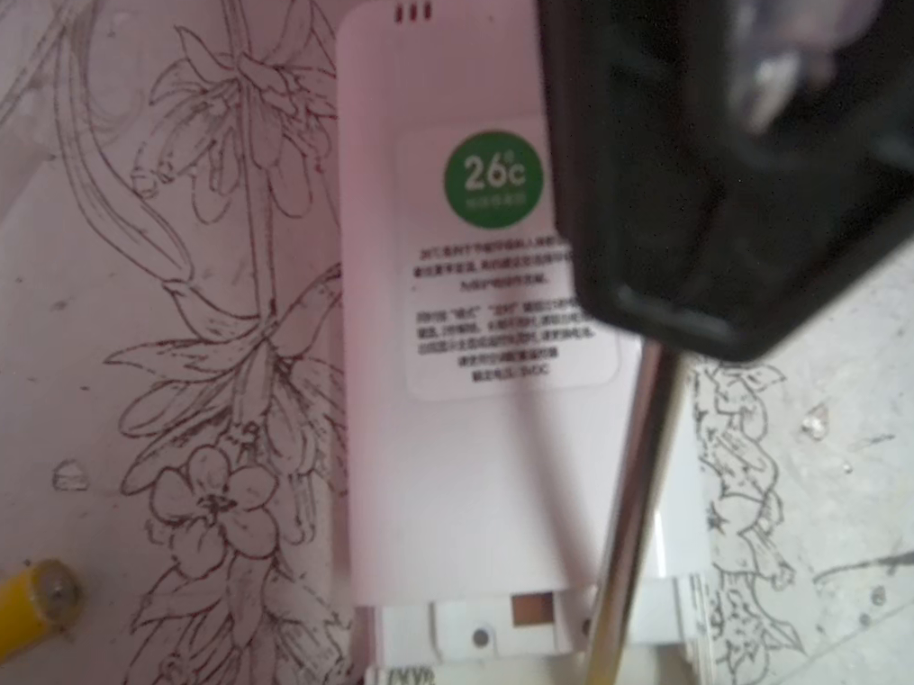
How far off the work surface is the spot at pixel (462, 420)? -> ~0.7 inches.
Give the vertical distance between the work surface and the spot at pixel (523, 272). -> ~0.7 inches.
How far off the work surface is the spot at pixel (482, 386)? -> ~0.7 inches.
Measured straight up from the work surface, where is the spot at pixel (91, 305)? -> ~0.0 inches.
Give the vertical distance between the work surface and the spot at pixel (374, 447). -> ~0.7 inches.
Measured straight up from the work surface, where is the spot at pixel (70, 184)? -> ~0.0 inches.
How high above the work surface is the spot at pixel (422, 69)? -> ~0.7 inches.
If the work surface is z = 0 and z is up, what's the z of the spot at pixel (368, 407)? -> ~0.7 inches.
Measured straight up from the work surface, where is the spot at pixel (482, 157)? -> ~0.8 inches.
